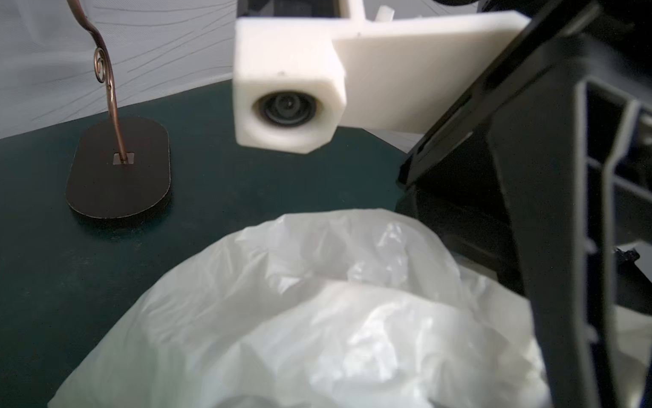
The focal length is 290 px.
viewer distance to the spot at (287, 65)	7.0 centimeters
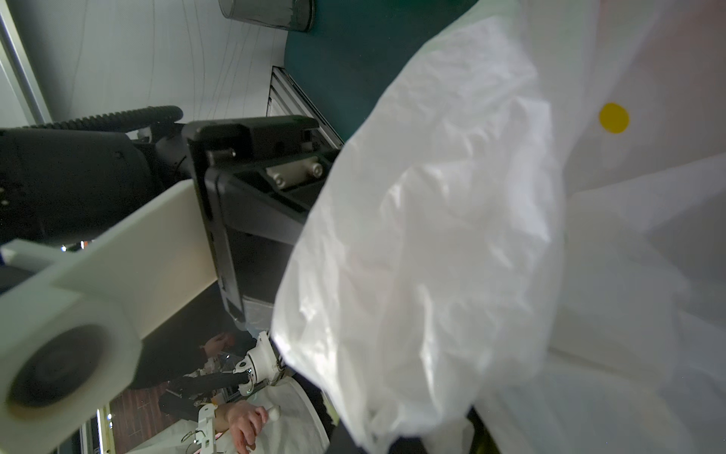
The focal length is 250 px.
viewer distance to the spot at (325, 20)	45.7 centimeters
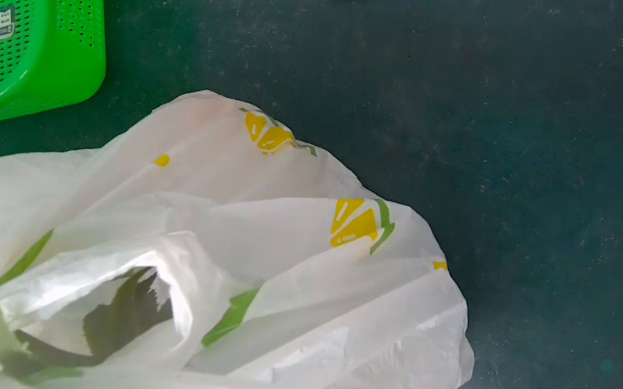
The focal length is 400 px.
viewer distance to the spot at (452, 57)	32.4 centimeters
